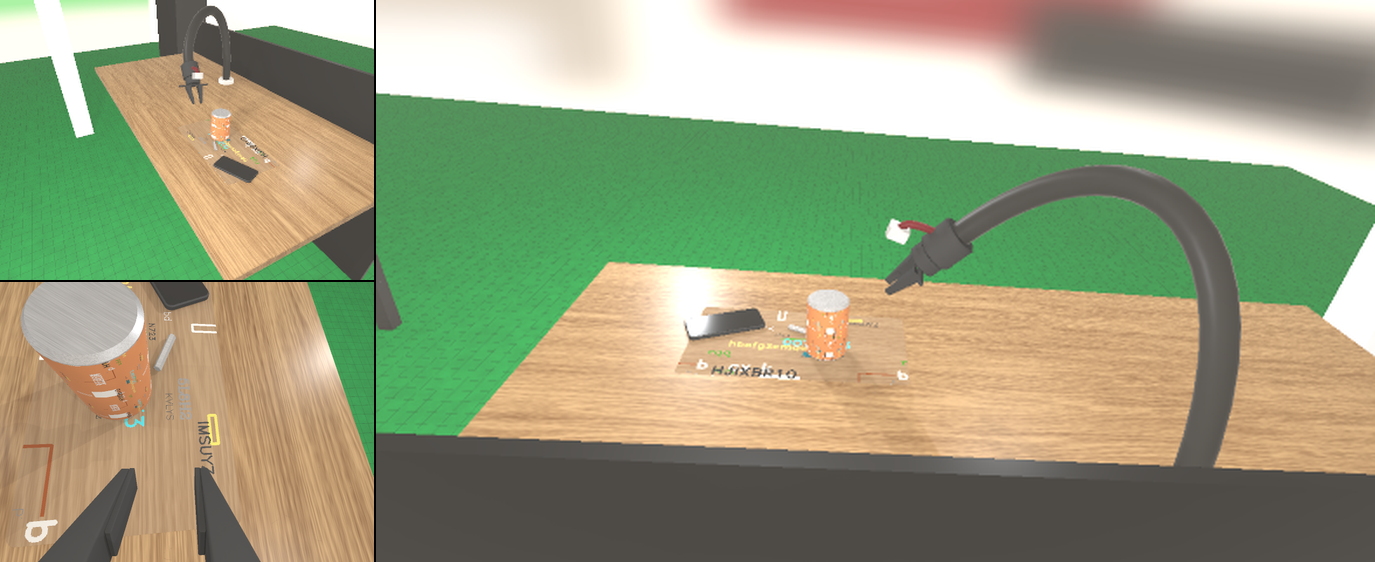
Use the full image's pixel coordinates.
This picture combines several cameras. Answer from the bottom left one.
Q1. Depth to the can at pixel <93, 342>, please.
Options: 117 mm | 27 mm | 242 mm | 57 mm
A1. 117 mm

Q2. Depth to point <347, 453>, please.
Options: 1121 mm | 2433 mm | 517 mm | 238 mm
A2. 238 mm

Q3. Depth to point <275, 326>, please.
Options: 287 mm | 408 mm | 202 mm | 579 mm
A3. 287 mm

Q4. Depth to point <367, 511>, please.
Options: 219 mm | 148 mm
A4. 219 mm

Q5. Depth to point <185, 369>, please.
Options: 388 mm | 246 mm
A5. 246 mm

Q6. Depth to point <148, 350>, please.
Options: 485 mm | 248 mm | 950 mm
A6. 248 mm

